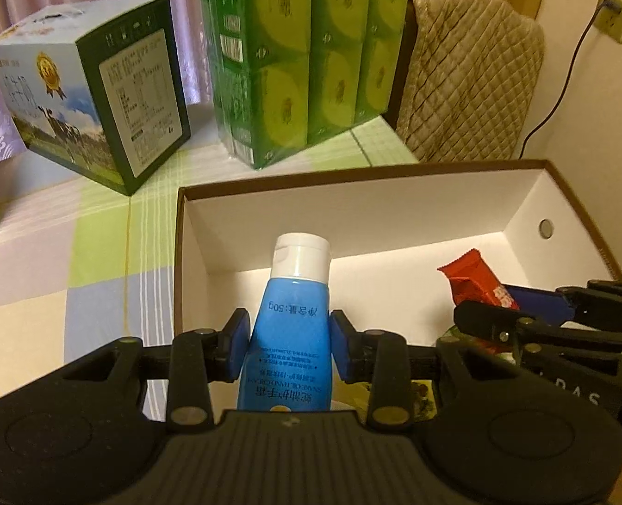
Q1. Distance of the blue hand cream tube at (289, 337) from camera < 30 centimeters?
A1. Yes.

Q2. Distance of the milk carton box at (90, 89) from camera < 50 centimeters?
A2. Yes.

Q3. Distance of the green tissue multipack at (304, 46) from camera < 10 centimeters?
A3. No.

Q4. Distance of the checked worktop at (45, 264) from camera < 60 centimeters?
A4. Yes.

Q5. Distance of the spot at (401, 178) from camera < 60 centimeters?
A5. Yes.

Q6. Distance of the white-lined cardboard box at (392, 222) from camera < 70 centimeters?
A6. Yes.

